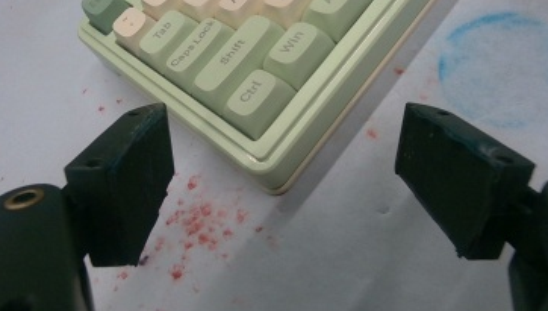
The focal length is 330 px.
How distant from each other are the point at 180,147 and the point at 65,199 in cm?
8.2

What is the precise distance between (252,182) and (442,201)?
0.231ft

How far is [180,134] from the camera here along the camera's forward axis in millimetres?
154

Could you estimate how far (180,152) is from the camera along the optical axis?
0.490 feet

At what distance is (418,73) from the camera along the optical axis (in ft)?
0.417

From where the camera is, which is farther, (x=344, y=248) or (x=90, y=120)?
(x=90, y=120)

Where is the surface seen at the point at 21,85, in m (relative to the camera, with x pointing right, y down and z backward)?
(-0.172, -0.047, -0.217)

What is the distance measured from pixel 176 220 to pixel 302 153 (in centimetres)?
6.0

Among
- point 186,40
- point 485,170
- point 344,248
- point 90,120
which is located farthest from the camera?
point 90,120

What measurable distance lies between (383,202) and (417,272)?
24 mm

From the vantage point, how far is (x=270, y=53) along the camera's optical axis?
117 millimetres

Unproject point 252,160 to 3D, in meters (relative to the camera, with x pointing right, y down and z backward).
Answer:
(-0.008, 0.002, -0.112)

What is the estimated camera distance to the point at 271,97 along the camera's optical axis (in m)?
0.111

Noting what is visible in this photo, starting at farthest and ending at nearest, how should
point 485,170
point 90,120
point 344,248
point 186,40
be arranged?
point 90,120 > point 186,40 > point 344,248 > point 485,170

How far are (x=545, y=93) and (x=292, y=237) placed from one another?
3.88 inches

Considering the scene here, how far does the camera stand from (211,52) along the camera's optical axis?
0.128 metres

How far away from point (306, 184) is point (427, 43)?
0.246ft

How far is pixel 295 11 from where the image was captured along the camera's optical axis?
0.406 feet

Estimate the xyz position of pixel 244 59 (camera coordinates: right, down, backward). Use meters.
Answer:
(-0.011, -0.035, -0.119)

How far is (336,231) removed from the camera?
11.4cm

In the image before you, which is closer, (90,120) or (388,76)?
(388,76)

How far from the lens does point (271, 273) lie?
11.5cm
